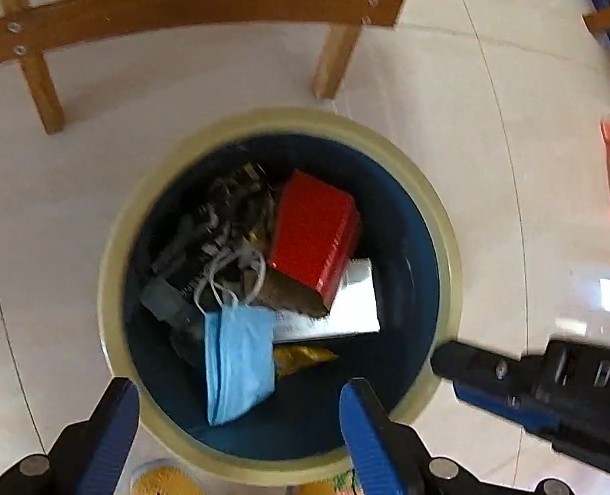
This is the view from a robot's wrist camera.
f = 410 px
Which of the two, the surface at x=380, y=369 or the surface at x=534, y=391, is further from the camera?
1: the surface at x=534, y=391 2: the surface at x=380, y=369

2

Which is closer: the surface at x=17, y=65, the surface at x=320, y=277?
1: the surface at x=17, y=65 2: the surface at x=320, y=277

2

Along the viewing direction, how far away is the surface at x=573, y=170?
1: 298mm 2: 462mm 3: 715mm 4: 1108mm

3

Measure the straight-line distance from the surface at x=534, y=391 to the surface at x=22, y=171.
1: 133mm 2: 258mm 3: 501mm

3

